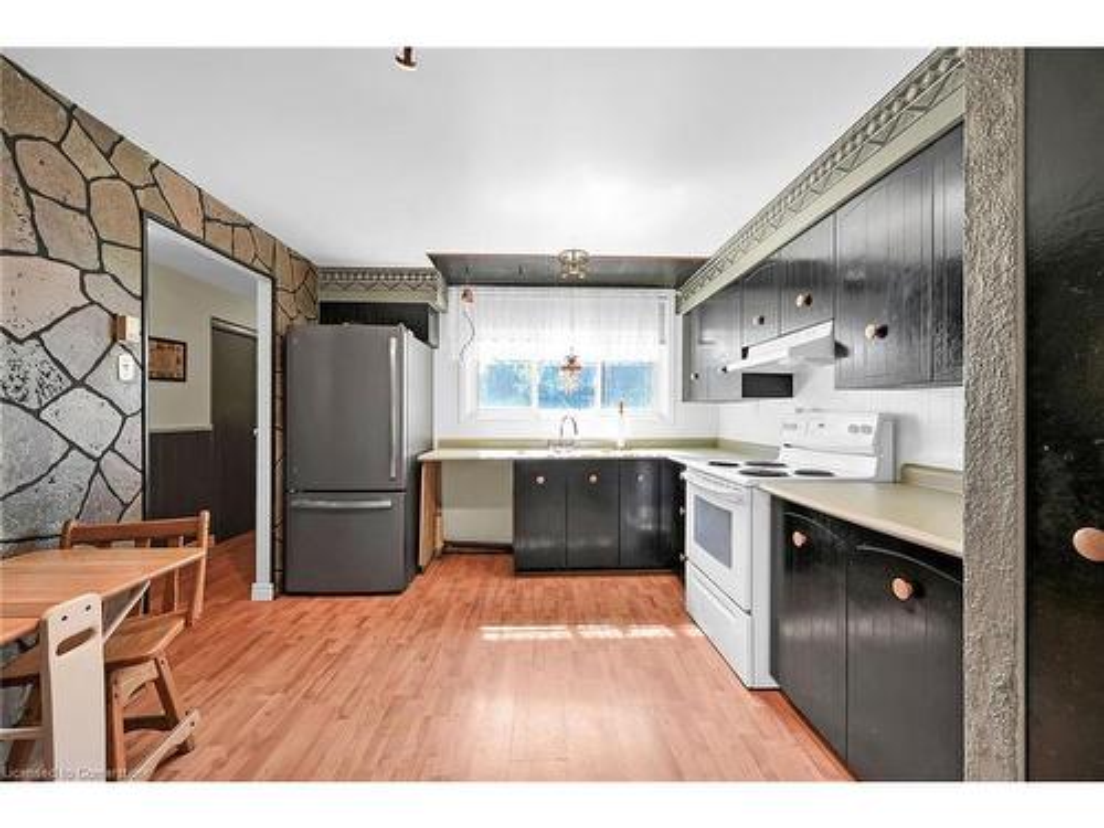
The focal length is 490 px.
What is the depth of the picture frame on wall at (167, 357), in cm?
376.4
